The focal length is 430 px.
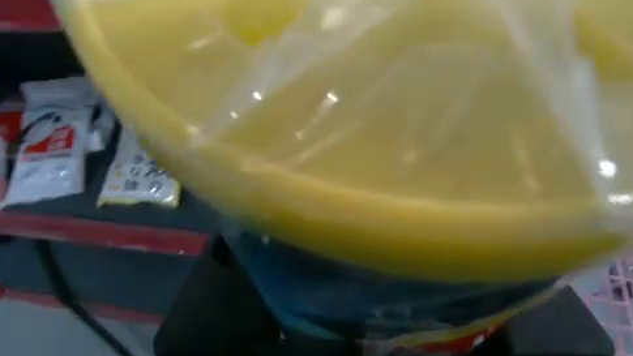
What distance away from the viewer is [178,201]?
62.6 centimetres

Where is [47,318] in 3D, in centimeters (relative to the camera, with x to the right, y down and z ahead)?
(-68.5, 35.8, 111.3)

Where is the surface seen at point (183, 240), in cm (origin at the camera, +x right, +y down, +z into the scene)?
(-19.0, 8.9, 61.9)

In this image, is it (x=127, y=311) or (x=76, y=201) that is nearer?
(x=76, y=201)

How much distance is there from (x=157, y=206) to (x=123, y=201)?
0.05m

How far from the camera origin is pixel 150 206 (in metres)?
0.63

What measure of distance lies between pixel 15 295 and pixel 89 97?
663mm

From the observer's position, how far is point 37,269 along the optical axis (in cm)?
108.4

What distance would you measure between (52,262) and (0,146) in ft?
1.58

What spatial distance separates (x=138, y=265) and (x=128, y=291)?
0.06 metres

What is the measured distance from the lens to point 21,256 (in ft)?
3.64

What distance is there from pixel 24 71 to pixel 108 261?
473mm

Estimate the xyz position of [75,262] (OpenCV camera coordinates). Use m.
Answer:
(-0.594, 0.208, 1.068)

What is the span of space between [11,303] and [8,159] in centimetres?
64.1

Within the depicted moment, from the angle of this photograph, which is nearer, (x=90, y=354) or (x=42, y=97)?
(x=42, y=97)

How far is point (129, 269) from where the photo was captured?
1.03m

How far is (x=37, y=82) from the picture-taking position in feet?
2.36

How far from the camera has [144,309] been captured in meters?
0.98

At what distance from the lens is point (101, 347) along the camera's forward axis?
105.5cm

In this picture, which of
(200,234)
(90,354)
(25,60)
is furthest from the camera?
(90,354)

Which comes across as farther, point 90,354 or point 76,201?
point 90,354

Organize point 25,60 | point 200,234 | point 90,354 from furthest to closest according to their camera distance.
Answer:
point 90,354 → point 25,60 → point 200,234

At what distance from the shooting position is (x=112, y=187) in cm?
64.2
